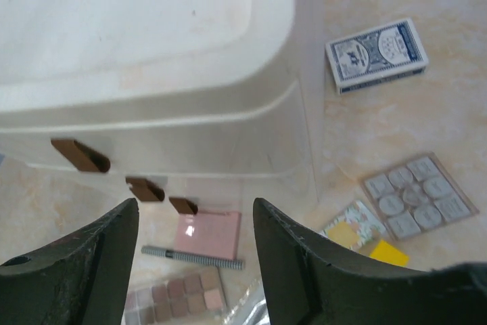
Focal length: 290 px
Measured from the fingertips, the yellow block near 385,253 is 20.3 cm away.
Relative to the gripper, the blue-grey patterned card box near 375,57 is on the right.
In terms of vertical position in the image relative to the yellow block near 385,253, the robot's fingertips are further up.
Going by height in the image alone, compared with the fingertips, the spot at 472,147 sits higher.
